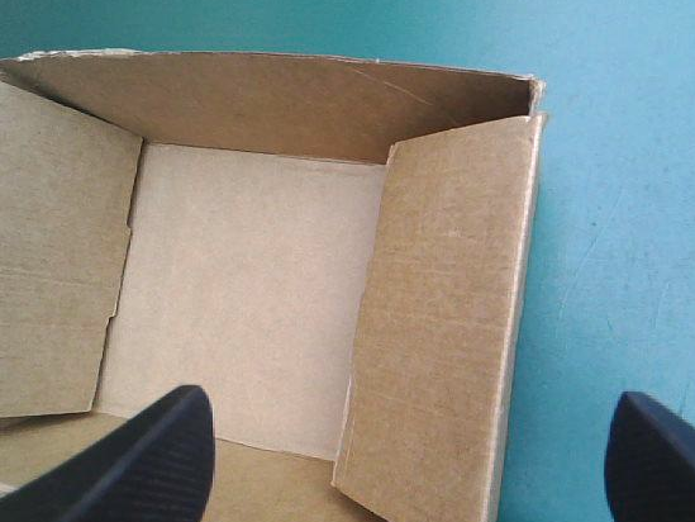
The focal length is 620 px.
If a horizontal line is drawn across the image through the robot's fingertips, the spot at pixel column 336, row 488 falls below it.
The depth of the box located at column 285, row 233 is 38.3 centimetres.
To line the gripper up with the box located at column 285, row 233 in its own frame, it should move 7.5 centimetres left and 4.2 centimetres down.
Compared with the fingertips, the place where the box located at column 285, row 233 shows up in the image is higher.
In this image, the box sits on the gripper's left.
